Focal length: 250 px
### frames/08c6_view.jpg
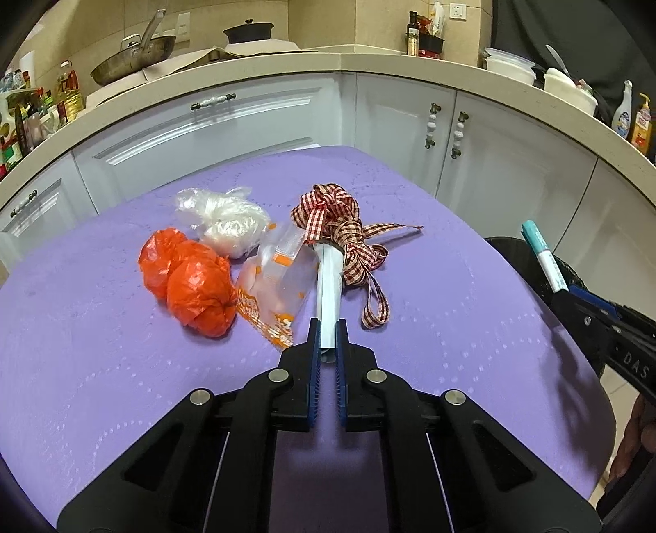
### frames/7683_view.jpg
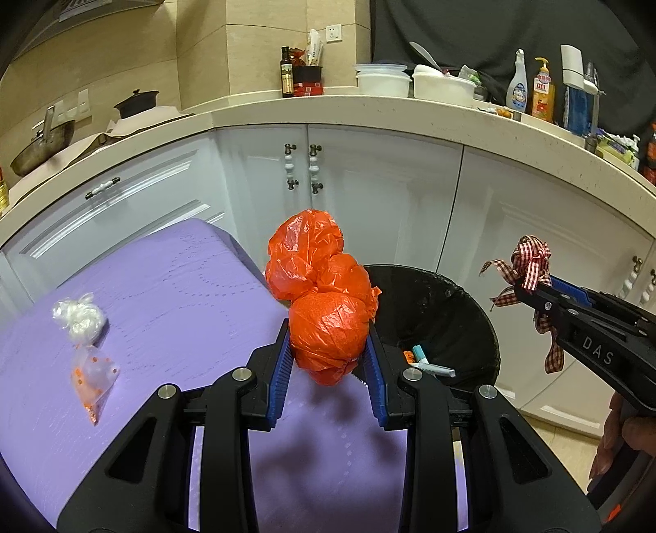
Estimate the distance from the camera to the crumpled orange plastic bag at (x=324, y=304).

About 109 mm.

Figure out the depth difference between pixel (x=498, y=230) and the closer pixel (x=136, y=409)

About 241 mm.

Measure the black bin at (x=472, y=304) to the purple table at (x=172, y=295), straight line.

About 383 mm.

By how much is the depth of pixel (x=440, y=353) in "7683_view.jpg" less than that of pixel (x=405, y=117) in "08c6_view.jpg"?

192 mm.

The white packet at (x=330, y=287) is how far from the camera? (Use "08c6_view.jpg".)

About 141 mm.

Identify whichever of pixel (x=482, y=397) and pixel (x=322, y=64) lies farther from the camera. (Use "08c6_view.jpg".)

Pixel (x=322, y=64).

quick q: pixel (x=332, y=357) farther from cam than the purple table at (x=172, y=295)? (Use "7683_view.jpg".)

No.

